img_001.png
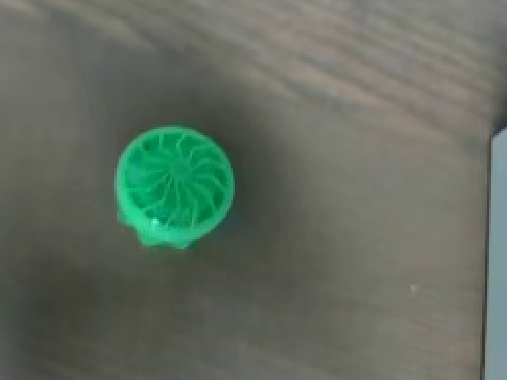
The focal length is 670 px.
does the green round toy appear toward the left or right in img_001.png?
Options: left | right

left

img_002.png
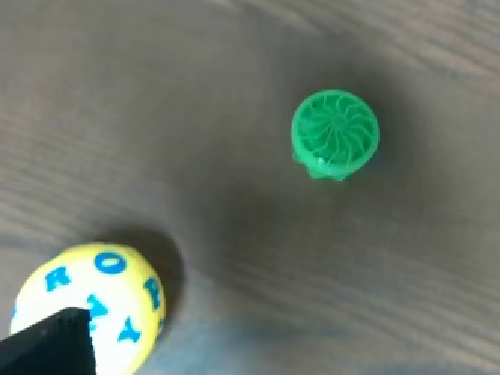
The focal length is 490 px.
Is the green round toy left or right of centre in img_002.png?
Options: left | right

right

